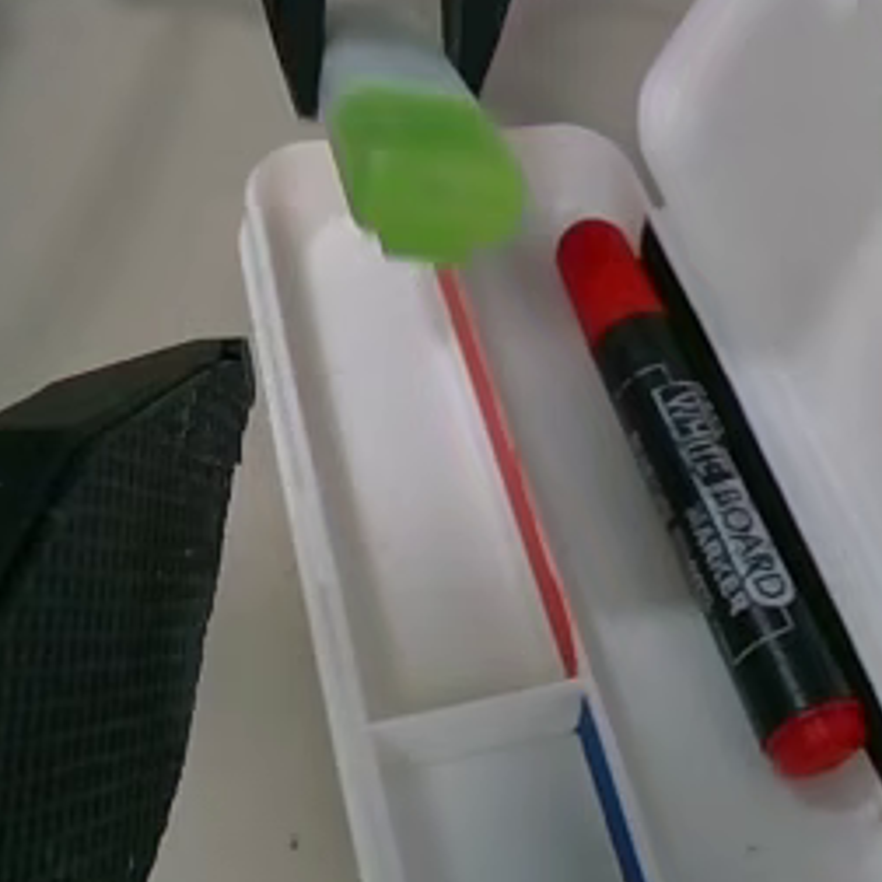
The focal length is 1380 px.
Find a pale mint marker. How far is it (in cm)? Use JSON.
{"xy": [428, 166], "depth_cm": 22.2}
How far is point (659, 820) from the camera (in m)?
0.225
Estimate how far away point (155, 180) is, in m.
0.315
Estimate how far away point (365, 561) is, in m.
0.254
